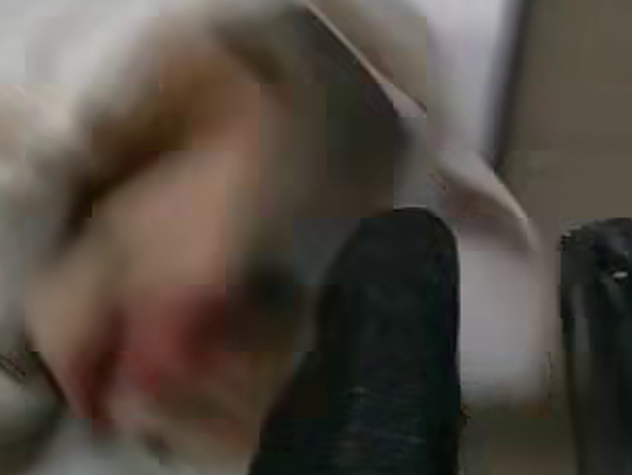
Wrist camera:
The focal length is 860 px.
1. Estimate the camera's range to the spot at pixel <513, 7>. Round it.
About 21 cm.
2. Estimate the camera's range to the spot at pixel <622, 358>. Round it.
About 7 cm.
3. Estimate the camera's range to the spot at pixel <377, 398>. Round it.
About 6 cm.
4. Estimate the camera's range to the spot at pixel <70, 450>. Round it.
About 23 cm.
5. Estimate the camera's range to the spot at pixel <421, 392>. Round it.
About 7 cm.
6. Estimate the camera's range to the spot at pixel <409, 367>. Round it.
About 7 cm.
